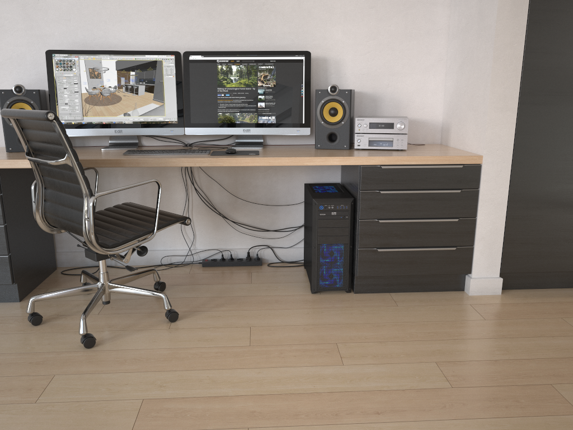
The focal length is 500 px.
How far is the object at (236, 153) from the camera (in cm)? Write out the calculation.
Endpoints: (210, 153), (259, 153)
Real span ≈ 25.9 cm
Span in pixels = 259 - 210 = 49 px
Distance from the camera = focal length × real span / span in pixels = 500 × 25.9 / 49 = 264.3 cm
